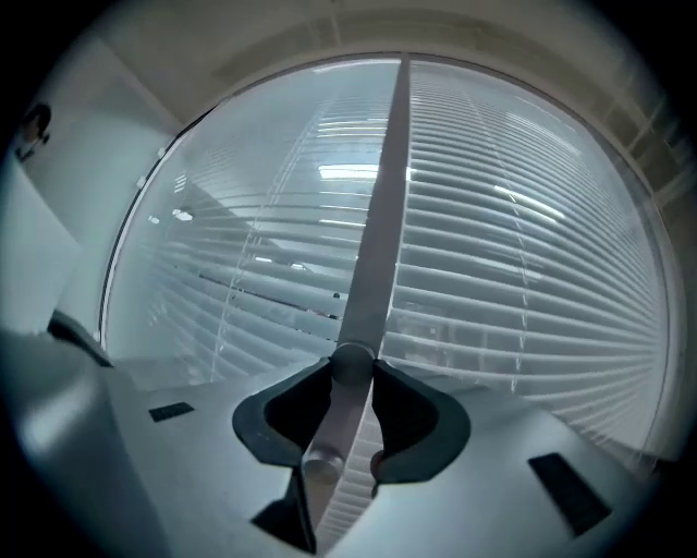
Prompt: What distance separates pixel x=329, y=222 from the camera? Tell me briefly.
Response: The estimated depth of pixel x=329, y=222 from the camera is 17.1cm.

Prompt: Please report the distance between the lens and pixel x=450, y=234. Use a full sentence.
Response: Seen from the camera, pixel x=450, y=234 lies at a depth of 13.7cm.

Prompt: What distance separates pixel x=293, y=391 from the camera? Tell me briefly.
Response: Measured from the camera, pixel x=293, y=391 is 6.7cm away.

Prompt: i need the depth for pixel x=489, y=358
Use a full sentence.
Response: The distance from the camera to pixel x=489, y=358 comes out to 10.5cm.

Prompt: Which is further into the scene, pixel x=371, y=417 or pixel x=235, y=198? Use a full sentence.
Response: Seen from the camera, of pixel x=371, y=417 and pixel x=235, y=198 the further one is pixel x=235, y=198.

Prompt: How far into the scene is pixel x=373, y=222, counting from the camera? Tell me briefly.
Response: The distance from the camera to pixel x=373, y=222 is 13.1cm.

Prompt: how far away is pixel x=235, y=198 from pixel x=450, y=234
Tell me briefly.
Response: The distance from pixel x=450, y=234 to pixel x=235, y=198 is 30.6cm.

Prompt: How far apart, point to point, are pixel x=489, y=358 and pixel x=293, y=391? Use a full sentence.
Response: In the real scene, pixel x=489, y=358 and pixel x=293, y=391 are separated by 14.9cm, point to point.

